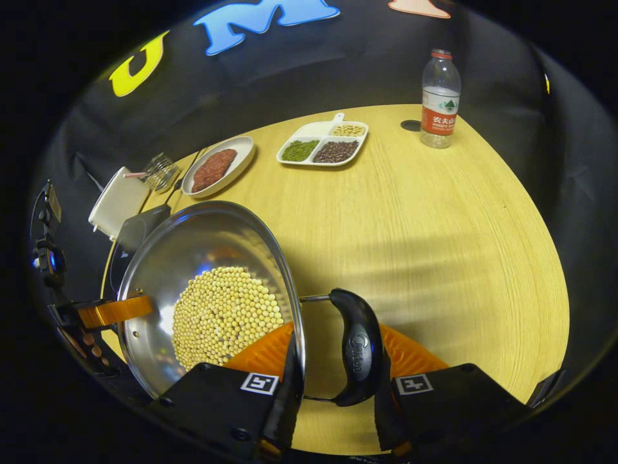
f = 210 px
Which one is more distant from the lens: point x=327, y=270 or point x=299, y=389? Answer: point x=327, y=270
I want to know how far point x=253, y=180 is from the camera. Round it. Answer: about 0.39 metres
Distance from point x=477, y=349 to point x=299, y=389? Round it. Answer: about 0.19 metres
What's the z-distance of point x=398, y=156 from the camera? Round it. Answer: about 0.31 metres
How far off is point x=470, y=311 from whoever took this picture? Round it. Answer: about 0.15 metres
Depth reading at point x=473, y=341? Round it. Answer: about 0.13 metres
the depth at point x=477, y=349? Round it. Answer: about 0.12 metres
